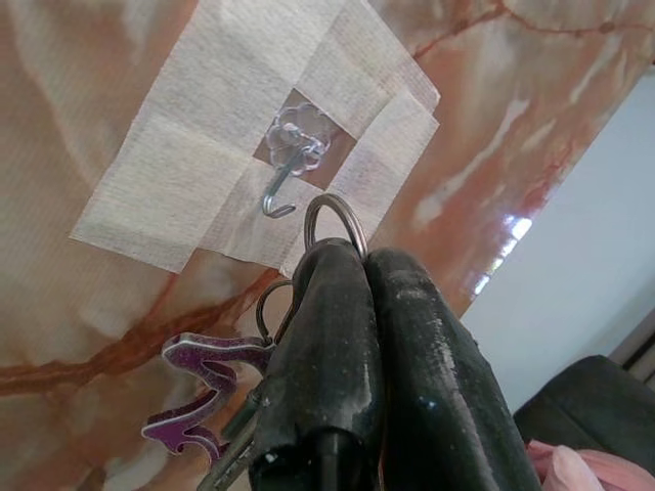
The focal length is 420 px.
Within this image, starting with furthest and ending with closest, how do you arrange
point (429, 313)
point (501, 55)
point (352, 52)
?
point (501, 55) > point (352, 52) > point (429, 313)

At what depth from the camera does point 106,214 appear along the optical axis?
4.49 inches

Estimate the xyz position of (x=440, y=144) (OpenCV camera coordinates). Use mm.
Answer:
(51, -43, 186)

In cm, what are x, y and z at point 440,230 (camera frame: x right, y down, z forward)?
(6.2, -0.5, 22.6)

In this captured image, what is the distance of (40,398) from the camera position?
5.20 inches

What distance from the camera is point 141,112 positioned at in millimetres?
106

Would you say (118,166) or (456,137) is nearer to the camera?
(118,166)

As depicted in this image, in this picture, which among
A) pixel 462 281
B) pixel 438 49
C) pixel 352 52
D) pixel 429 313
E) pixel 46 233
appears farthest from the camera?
pixel 462 281

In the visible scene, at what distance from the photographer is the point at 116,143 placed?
0.351 ft

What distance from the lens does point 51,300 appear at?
118 mm

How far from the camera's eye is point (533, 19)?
0.600 ft

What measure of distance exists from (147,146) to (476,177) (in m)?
0.169

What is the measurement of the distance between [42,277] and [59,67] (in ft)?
0.185

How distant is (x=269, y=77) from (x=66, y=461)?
0.155 m

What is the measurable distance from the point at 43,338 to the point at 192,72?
3.53 inches

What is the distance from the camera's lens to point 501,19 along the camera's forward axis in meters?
0.170

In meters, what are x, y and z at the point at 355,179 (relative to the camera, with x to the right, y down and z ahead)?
(0.011, -0.024, 0.163)

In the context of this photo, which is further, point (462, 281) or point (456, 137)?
point (462, 281)

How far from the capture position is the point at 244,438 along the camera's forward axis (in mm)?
97

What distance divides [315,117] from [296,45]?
0.023 metres

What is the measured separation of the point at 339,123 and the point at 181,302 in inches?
3.29

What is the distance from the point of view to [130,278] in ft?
0.420

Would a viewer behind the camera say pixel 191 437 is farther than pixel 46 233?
Yes
